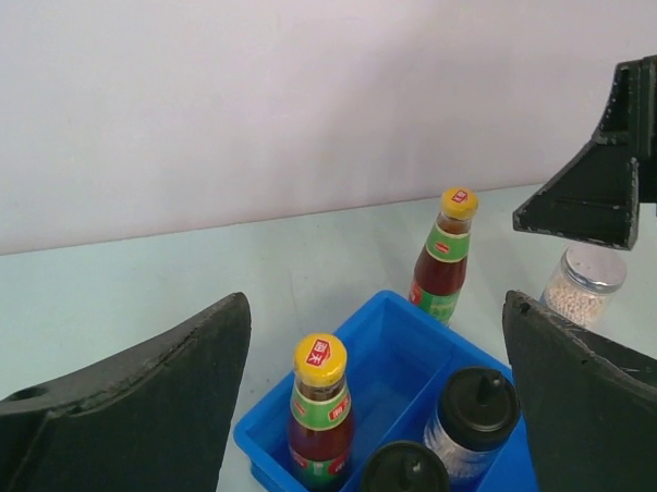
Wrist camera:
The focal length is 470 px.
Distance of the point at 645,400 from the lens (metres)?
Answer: 0.064
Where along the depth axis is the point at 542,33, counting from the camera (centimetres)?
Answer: 55.5
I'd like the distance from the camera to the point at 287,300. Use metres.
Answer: 0.563
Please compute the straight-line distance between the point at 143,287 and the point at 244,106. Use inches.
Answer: 9.6
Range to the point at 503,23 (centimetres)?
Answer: 53.7
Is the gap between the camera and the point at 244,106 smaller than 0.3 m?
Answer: No
